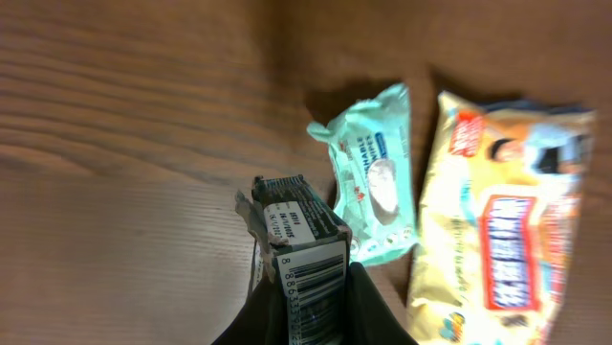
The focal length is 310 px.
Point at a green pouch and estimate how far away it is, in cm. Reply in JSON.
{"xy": [366, 138], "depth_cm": 19.5}
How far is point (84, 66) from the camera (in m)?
0.200
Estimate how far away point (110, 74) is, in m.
0.203
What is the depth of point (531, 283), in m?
0.218
